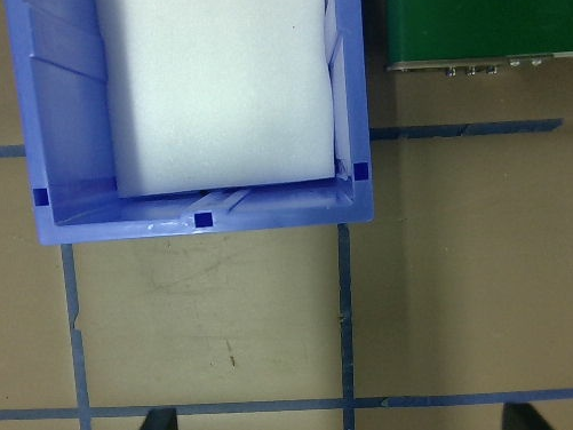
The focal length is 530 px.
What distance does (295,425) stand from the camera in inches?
19.01

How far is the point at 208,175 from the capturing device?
1.372 ft

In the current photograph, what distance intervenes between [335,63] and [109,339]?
314mm

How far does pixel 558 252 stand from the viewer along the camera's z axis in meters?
0.452

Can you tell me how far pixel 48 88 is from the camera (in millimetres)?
330

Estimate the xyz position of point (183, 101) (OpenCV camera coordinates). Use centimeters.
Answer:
(-7.9, -8.8, 41.2)

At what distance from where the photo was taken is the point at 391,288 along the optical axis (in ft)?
1.517

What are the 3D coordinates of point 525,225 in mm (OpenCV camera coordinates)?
(205, 9, 450)

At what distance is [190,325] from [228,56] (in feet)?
0.768

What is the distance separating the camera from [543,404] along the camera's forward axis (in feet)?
1.543

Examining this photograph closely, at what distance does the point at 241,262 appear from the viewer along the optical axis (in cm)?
46.5

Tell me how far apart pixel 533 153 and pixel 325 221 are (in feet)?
0.756

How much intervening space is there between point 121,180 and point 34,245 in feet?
0.391

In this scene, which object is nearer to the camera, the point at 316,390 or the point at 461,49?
the point at 461,49

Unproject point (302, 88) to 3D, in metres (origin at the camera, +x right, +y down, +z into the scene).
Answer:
(0.012, -0.097, 0.408)

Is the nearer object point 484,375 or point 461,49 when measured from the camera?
point 461,49

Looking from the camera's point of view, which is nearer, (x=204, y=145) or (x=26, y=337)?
(x=204, y=145)

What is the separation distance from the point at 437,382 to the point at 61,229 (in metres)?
0.342

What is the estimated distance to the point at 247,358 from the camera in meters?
0.477

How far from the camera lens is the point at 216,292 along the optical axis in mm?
470

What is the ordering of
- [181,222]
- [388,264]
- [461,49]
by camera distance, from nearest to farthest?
[181,222]
[461,49]
[388,264]

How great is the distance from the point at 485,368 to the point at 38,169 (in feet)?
1.297

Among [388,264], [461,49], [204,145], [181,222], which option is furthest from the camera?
[388,264]
